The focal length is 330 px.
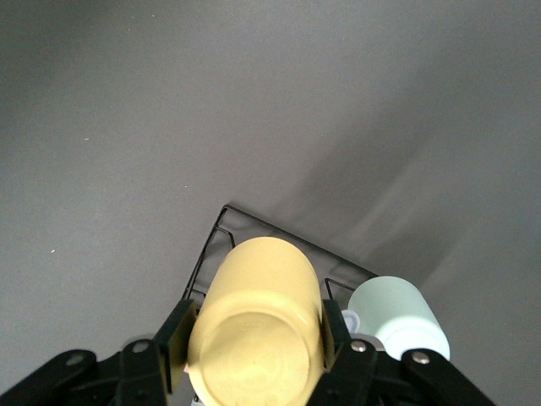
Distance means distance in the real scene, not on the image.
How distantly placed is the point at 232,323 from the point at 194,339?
0.018 meters

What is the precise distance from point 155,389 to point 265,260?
0.086 m

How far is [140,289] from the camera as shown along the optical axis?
0.374 meters

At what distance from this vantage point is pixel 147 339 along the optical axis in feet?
0.392

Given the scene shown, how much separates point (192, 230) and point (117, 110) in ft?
0.483

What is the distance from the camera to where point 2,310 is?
0.364 m

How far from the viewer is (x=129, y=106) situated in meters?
0.335

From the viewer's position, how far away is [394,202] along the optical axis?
1.249ft

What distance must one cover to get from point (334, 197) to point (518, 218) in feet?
0.772

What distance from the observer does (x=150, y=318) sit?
0.381m

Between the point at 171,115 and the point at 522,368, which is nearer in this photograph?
the point at 171,115

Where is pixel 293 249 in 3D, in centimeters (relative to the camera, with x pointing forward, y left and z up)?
(19.1, -1.2, -2.6)

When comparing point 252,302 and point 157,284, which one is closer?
point 252,302

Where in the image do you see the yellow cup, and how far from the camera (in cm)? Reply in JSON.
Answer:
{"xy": [257, 330], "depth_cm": 13.0}

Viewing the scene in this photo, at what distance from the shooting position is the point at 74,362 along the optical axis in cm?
10.3

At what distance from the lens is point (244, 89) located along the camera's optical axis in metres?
0.342

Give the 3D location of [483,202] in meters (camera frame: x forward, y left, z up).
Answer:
(0.391, -0.253, 0.002)

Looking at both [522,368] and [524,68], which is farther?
[522,368]
